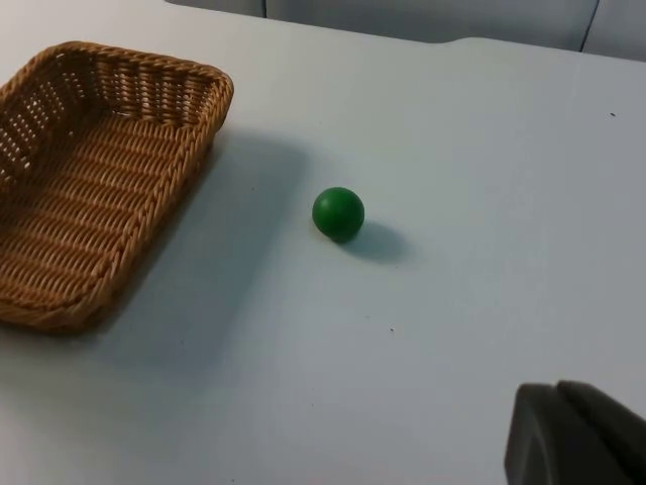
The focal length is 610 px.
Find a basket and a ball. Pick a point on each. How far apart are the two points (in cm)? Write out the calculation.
Basket: pixel (190, 140), depth ≈ 51.5 cm
Ball: pixel (336, 214), depth ≈ 48.6 cm
Gap in the image plane ≈ 13.7 cm
Depth gap = 51.5 − 48.6 = 2.9 cm
Distance = √(gap in the image plane² + depth gap²) = √(13.7² + 2.9²) = 14.0 cm
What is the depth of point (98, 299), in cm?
42.7
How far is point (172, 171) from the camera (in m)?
0.492
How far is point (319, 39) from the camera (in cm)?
72.7
